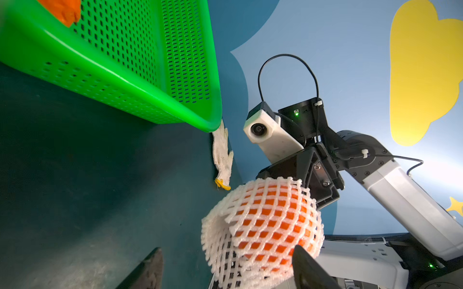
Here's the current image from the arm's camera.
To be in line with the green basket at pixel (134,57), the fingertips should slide thirteen centimetres left.
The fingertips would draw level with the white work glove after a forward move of thirty-three centimetres.
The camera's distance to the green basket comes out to twenty-three centimetres.
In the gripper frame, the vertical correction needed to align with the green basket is ten centimetres up.
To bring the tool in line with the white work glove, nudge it left.
